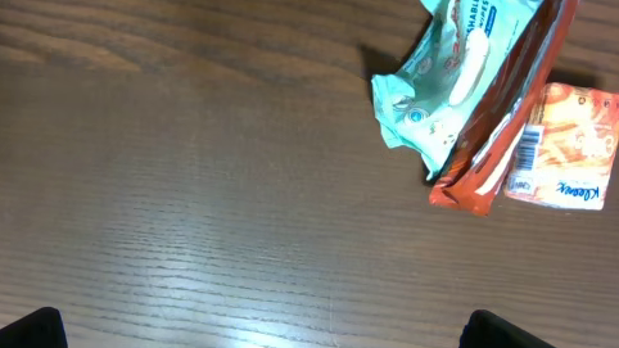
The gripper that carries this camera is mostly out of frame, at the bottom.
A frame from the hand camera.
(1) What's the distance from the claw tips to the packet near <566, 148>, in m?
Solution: Approximately 0.25 m
